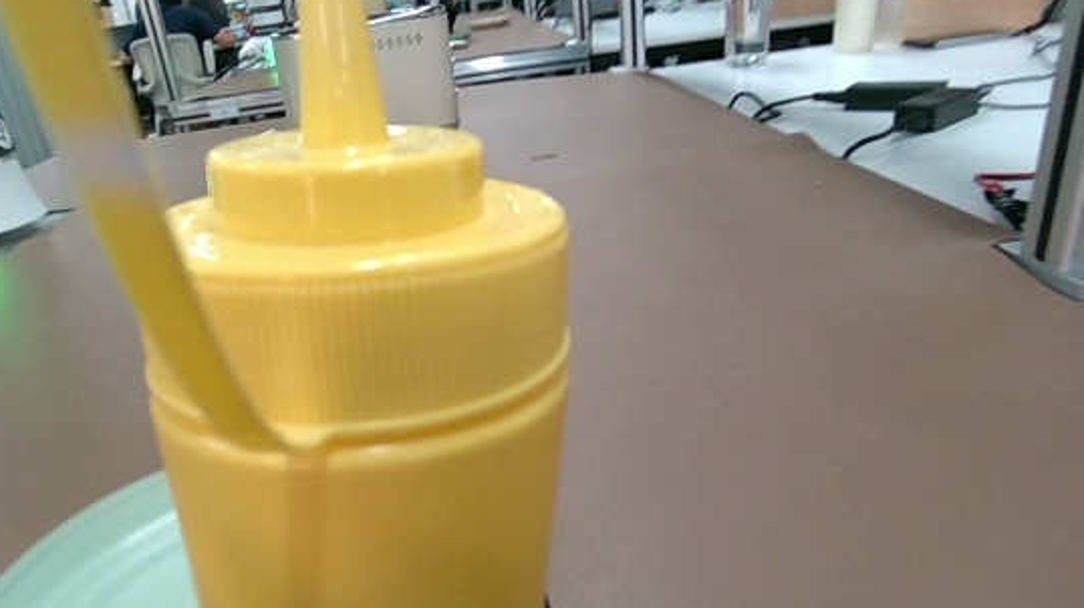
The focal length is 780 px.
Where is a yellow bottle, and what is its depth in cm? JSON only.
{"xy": [379, 286], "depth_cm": 7.3}
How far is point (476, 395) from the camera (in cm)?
8.1
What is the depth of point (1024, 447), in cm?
33.9
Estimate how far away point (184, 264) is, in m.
0.070
